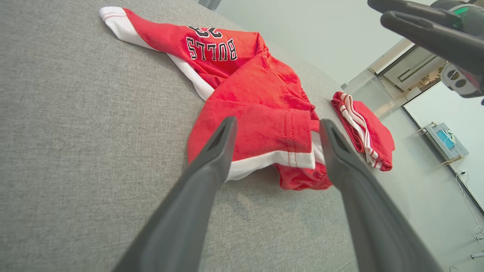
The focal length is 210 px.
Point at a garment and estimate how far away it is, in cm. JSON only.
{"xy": [370, 136], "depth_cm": 43.3}
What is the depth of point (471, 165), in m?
2.079
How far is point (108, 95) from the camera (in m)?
0.159
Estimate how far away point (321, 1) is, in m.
0.770
